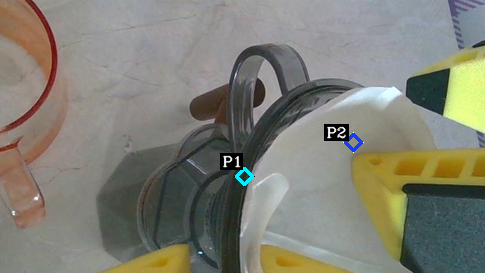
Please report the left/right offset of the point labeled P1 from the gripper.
6 millimeters right
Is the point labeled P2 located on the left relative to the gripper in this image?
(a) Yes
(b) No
b
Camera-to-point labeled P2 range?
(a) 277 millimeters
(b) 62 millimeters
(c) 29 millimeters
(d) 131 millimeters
d
